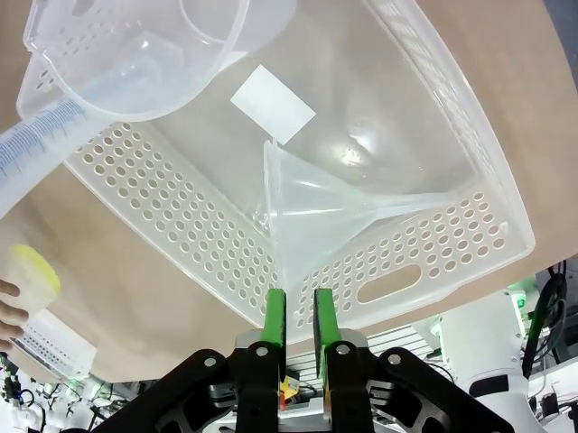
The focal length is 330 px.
[request] Is pixel 274,103 less than 500 mm away from where the picture was taken?
[reply] Yes.
[request] What's the distance from my viewpoint to pixel 502,39? A rough figure will do.
[reply] About 153 mm.
[request] I'd like the distance from the camera to pixel 395,140. A rough figure will do.
[reply] About 217 mm.
[request] As seen in the photo, which lies farther from the camera: pixel 262,337 or pixel 438,136?
[reply] Pixel 438,136.
